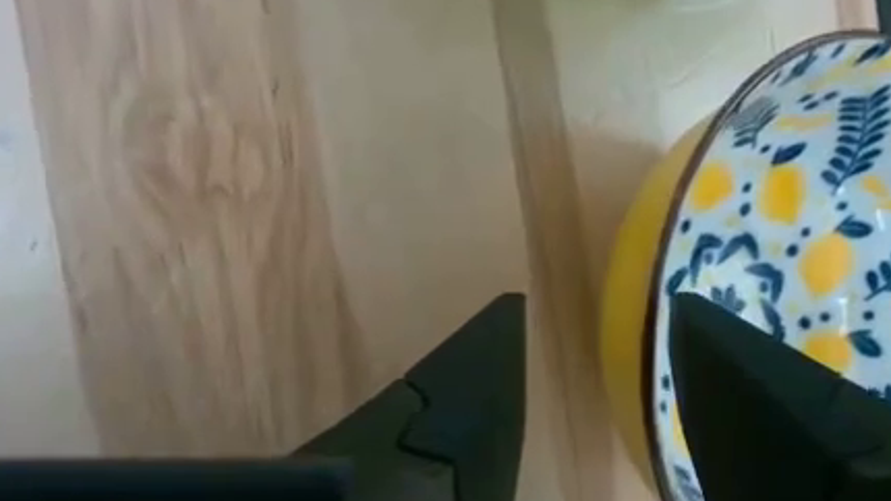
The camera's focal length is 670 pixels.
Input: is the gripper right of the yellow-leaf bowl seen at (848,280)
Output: no
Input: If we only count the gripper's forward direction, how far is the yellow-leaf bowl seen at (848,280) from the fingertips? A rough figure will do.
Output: 6 centimeters
